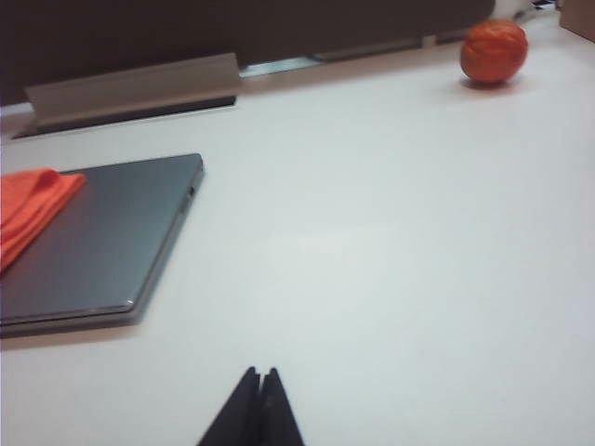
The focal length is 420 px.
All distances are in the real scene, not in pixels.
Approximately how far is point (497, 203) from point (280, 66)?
0.54 m

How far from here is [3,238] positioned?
351 mm

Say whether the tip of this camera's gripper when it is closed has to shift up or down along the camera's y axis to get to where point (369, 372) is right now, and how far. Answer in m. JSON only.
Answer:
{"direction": "down", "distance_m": 0.046}

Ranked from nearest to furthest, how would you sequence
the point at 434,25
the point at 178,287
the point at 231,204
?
1. the point at 178,287
2. the point at 231,204
3. the point at 434,25

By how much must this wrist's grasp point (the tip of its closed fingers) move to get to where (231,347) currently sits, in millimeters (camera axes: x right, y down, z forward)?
(-36, 41, 167)

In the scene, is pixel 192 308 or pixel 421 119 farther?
pixel 421 119

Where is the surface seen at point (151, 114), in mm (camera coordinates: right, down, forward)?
(-240, -169, 671)

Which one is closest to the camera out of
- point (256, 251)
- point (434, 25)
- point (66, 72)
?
point (256, 251)

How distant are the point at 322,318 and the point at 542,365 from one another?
12.4cm

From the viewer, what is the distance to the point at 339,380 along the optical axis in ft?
0.76

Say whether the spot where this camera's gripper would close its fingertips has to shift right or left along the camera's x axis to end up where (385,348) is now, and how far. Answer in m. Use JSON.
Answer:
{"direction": "right", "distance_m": 0.057}

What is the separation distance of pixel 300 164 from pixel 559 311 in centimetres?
27.5

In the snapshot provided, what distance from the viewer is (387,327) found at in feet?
0.84

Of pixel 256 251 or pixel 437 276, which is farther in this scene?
pixel 256 251

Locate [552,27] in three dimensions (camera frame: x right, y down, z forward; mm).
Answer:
(408, -318, 691)

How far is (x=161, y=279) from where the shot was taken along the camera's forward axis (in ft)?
1.08

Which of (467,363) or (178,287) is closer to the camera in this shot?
(467,363)

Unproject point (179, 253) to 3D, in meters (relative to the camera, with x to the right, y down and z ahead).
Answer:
(-0.103, 0.026, 0.354)

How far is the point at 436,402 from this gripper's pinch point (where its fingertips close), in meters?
0.15

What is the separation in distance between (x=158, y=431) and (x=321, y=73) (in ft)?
1.96

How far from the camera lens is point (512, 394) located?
0.21 m

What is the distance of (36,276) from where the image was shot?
1.067 ft

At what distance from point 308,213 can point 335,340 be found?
0.462ft

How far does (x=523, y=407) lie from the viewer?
20.6 cm

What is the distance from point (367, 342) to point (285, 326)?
0.05 metres

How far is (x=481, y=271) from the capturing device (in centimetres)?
28.2

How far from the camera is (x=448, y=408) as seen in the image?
0.692ft
